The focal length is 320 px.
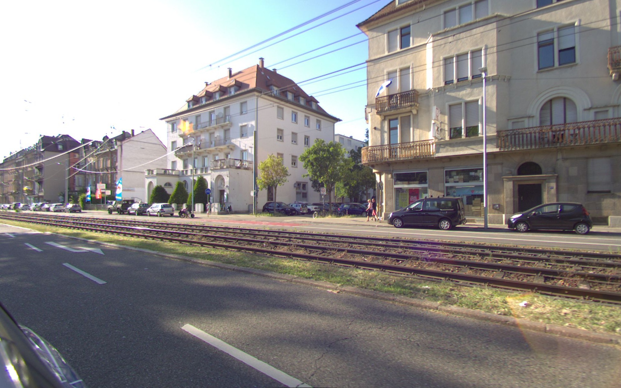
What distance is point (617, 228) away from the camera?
16.3 meters

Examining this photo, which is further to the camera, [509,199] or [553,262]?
[509,199]

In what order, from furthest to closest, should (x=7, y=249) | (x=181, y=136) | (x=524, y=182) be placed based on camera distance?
(x=181, y=136) → (x=524, y=182) → (x=7, y=249)

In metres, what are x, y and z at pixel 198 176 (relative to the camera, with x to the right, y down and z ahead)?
(-17.04, -2.52, 51.23)

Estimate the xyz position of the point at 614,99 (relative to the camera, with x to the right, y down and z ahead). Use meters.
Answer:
(16.40, -4.82, 17.15)

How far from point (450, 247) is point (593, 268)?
11.4 ft

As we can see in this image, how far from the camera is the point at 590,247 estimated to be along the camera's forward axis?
33.3 feet

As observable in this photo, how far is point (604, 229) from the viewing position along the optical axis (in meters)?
16.2

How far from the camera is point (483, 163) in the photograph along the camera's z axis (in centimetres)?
2102

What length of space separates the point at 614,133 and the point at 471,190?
7.59 metres

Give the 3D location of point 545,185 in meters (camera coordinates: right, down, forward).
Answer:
(14.00, -0.41, 18.85)

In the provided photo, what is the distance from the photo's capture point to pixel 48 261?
8.17m

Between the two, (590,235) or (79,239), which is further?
(590,235)

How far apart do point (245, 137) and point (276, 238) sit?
33.6 metres

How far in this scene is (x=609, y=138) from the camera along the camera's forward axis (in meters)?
16.8

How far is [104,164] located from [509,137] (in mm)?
79999

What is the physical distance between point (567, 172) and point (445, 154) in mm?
6600

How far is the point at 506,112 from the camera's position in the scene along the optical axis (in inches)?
793

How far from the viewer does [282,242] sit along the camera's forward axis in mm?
11065

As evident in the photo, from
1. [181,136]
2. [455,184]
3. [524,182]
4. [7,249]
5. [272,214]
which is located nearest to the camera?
[7,249]

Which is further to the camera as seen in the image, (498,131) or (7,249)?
(498,131)

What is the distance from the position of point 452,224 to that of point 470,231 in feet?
4.26

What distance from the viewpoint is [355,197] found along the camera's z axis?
63.2 m
